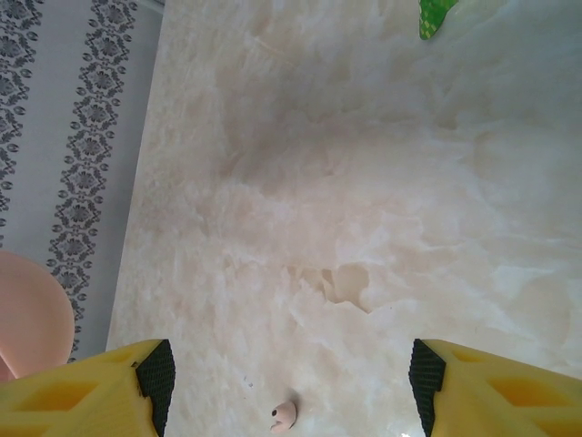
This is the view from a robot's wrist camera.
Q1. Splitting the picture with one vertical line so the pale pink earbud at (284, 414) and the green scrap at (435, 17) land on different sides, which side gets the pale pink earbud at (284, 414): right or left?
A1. Left

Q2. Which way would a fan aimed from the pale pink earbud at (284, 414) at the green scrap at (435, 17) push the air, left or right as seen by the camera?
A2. Right

